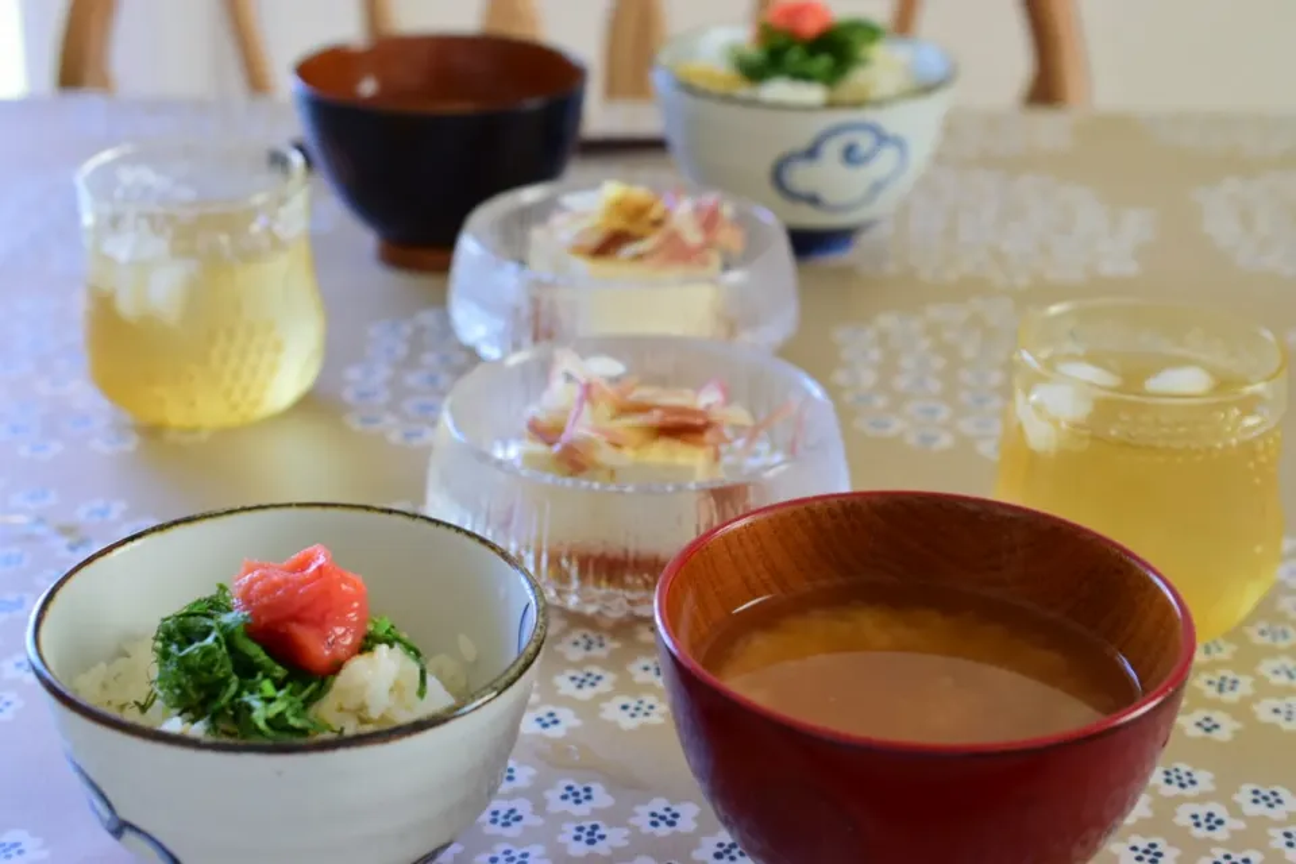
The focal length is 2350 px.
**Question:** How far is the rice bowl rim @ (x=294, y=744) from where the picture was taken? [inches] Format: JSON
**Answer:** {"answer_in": 20.0}

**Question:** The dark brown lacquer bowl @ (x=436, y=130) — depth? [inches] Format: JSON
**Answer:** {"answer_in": 34.1}

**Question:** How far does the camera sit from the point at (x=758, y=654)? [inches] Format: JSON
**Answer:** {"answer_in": 21.9}

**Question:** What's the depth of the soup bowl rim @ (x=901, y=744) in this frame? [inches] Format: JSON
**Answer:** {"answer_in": 19.4}

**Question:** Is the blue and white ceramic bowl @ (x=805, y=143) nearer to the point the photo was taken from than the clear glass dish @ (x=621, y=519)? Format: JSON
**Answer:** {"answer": false}

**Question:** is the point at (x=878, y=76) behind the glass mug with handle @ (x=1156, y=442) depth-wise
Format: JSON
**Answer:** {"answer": true}

